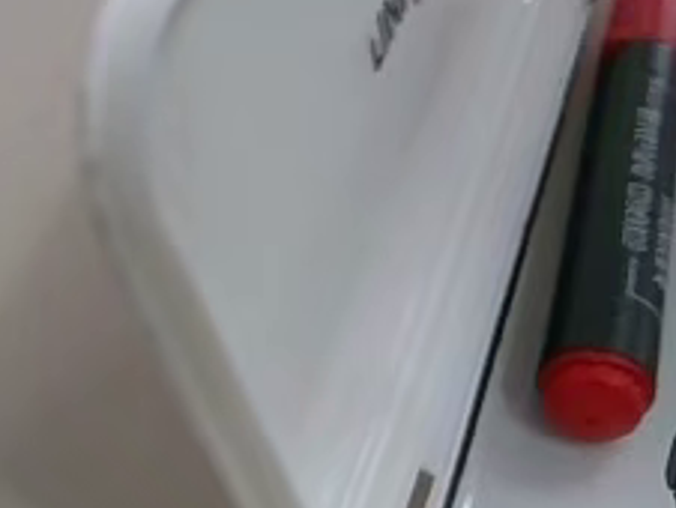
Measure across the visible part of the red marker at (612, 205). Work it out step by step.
Actual span ≈ 1.5 cm
Endpoints: (576, 201), (671, 212)
Span in pixels = √((671 - 576)² + (212 - 201)²) = 96 px
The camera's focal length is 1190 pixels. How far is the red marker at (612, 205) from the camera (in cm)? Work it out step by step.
Distance = focal length × actual span / span in pixels = 1190 × 1.5 / 96 = 18.6 cm
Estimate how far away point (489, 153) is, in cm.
18.6
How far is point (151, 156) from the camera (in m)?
0.104
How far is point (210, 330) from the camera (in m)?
0.116
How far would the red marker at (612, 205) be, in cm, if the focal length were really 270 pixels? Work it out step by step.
Distance = focal length × actual span / span in pixels = 270 × 1.5 / 96 = 4.2 cm
